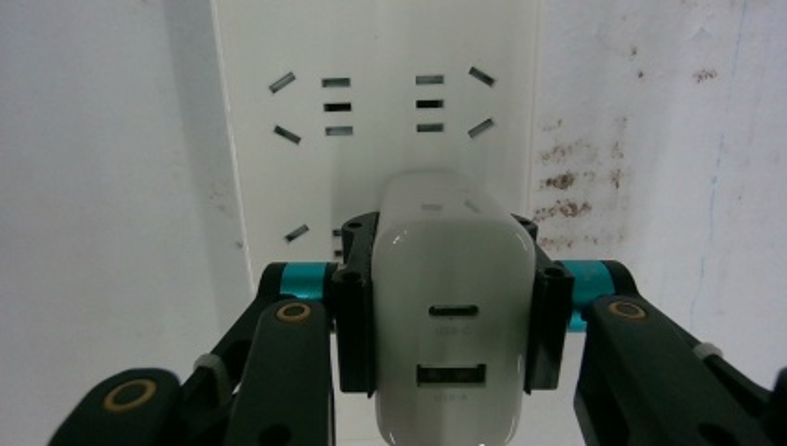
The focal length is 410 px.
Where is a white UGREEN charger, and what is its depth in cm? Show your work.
Location: (451, 255)
Edges: (374, 309), (529, 309)
Size in the image = 529 - 374 = 155 px
Physical size ~ 3.0 cm
Depth = focal length * physical size / size in the image = 410 * 3.0 / 155 = 7.9 cm
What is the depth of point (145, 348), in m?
0.157
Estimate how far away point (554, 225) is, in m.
0.152
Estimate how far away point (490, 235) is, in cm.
7.2
